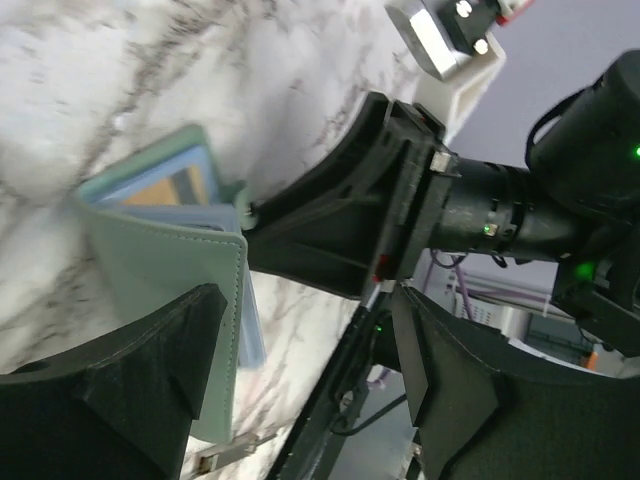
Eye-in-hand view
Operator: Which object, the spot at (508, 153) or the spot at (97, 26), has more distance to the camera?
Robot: the spot at (508, 153)
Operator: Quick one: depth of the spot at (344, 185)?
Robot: 20.4 centimetres
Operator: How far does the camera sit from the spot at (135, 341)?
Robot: 9.1 centimetres
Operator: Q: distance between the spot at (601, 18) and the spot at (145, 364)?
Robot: 52.0 centimetres
